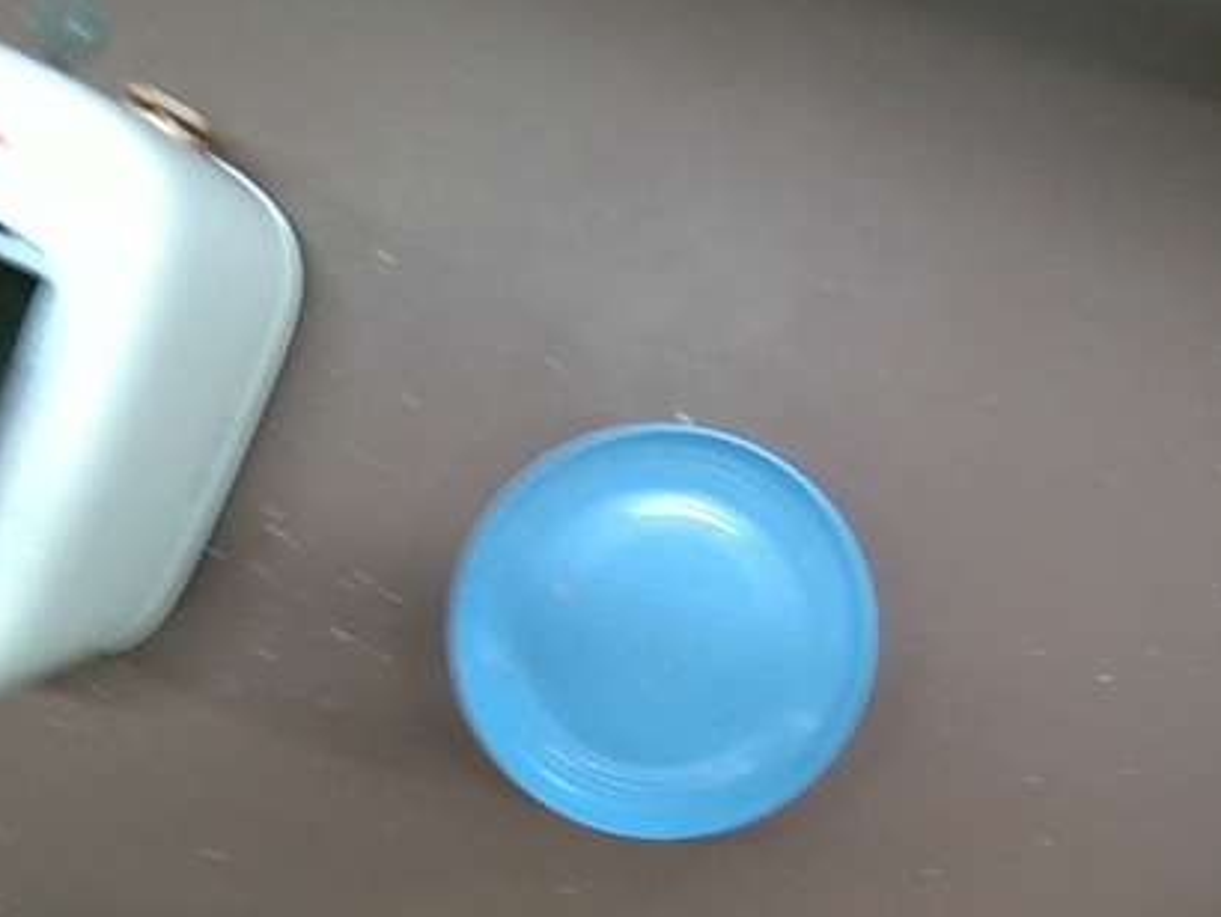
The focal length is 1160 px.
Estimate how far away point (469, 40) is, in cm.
50.9
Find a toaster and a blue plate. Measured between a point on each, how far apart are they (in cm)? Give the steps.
Toaster: pixel (87, 317), depth ≈ 36.6 cm
Blue plate: pixel (665, 620), depth ≈ 55.4 cm
Difference in the image plane ≈ 20.4 cm
Depth difference = 55.4 − 36.6 = 18.8 cm
Total distance = √(difference in the image plane² + depth difference²) = √(20.4² + 18.8²) = 27.7 cm
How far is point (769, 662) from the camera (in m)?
0.559
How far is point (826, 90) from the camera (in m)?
0.527
